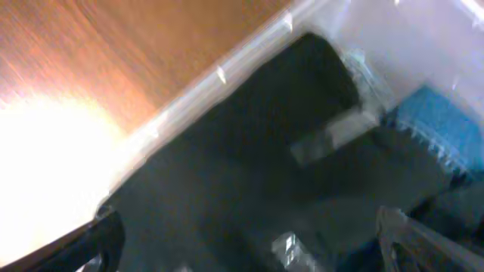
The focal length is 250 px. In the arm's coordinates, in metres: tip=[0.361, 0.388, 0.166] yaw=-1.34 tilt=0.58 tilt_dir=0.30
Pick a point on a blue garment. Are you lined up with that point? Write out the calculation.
Blue garment: pixel (441, 125)
Spot straight below the gripper: (243, 209)
Error right in the picture ~ 0.131 m
Error up in the picture ~ 0.051 m
Picture right, in the arm's axes = (cos(yaw), sin(yaw)) = (cos(-1.34), sin(-1.34)) = (0.229, -0.973)
Picture up, in the arm's axes = (-sin(yaw), cos(yaw)) = (0.973, 0.229)
Move = error right * picture right + error up * picture up = 0.131 * (0.229, -0.973) + 0.051 * (0.973, 0.229) = (0.080, -0.116) m
New position = tip + move = (0.361, 0.388) + (0.080, -0.116) = (0.441, 0.272) m
Length of the move = sqrt(0.080**2 + (-0.116)**2) = 0.141 m
Lined up (within 0.02 m)? 0.141 >= 0.02, so no
